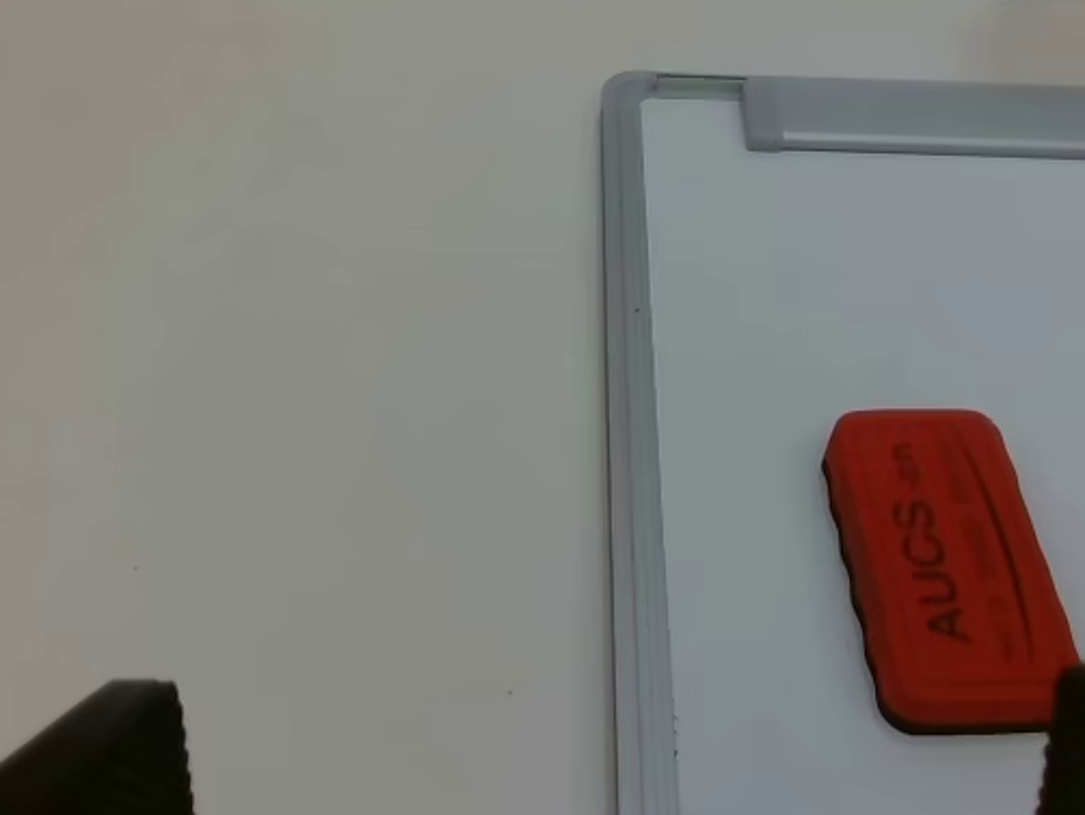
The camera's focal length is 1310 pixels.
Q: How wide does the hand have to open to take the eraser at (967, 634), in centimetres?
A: roughly 6.0 centimetres
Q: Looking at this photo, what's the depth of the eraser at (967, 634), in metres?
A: I'd estimate 0.394 metres.
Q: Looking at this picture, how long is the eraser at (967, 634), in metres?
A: That's around 0.110 metres.
